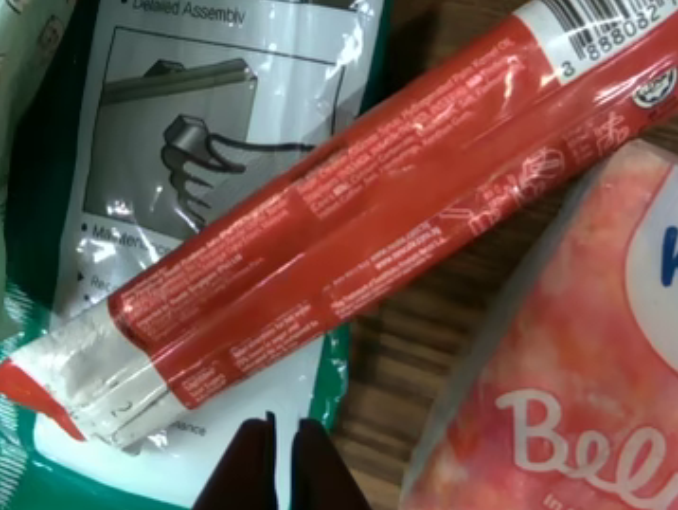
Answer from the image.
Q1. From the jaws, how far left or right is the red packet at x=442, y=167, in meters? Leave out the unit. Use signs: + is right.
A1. +0.026

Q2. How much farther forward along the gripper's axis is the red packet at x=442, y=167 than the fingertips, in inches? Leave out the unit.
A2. 0.8

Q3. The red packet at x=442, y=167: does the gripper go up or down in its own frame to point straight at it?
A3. up

